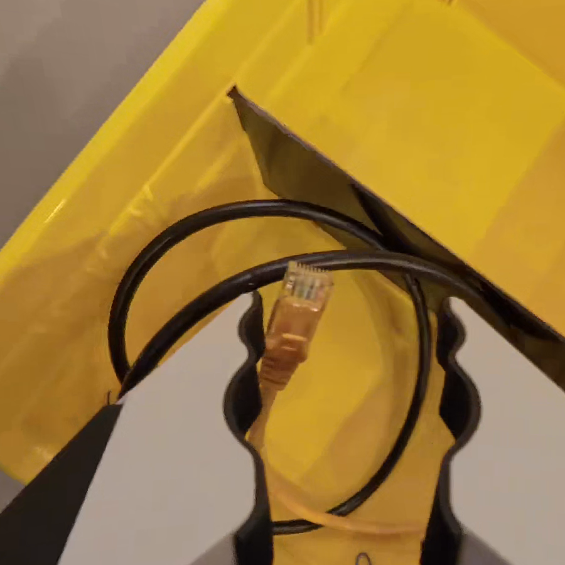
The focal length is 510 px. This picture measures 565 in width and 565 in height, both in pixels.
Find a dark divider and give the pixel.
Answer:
[407,242]

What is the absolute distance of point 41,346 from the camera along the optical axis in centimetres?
17.3

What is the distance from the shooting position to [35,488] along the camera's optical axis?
7.8 cm

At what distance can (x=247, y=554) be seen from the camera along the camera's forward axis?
0.07 metres

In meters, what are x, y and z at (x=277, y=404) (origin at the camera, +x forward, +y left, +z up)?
(0.229, 0.001, -0.058)

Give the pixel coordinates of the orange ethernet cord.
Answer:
[293, 327]

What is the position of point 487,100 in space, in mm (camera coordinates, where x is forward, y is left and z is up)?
(251, -103, 87)

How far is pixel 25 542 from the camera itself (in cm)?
7.0

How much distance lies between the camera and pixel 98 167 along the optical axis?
14.8 cm

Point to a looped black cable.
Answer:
(263, 210)

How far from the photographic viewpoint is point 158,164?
169mm

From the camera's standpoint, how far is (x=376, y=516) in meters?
0.22

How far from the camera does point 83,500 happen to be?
75 millimetres
